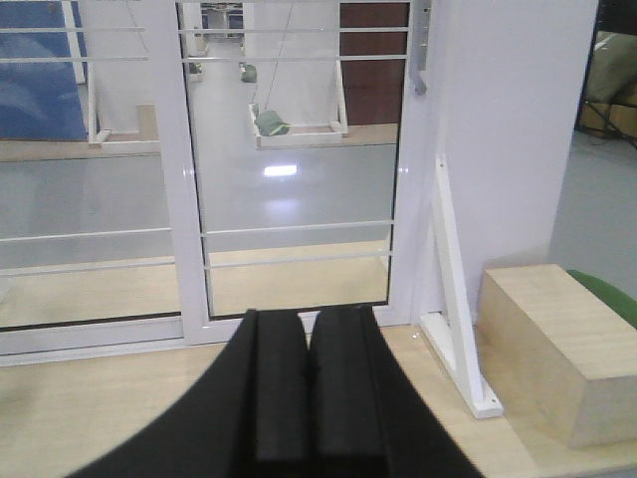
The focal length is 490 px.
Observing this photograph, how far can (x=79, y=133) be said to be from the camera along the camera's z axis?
3.972 ft

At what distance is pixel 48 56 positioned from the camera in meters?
1.127

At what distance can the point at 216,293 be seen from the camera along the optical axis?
4.733 feet

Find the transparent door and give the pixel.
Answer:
[300, 149]

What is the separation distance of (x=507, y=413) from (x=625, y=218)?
1.659 meters

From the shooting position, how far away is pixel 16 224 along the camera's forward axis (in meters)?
1.278

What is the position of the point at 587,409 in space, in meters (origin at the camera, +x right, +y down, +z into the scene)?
(0.618, 0.412, 1.090)

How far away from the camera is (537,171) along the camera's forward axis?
56.04 inches

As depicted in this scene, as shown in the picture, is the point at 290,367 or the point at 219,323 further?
the point at 219,323

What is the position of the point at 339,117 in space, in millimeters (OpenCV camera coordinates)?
(86, -275, 1284)

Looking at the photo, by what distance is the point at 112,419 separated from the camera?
121.6 cm

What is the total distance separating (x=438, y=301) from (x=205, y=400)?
5.069 feet

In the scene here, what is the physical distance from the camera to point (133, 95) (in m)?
1.187

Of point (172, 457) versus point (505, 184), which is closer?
point (172, 457)

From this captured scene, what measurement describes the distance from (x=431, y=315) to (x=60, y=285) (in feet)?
3.613

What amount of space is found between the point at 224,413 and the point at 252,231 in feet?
4.242

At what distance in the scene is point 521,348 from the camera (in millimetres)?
1322

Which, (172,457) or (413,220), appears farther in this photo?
(413,220)
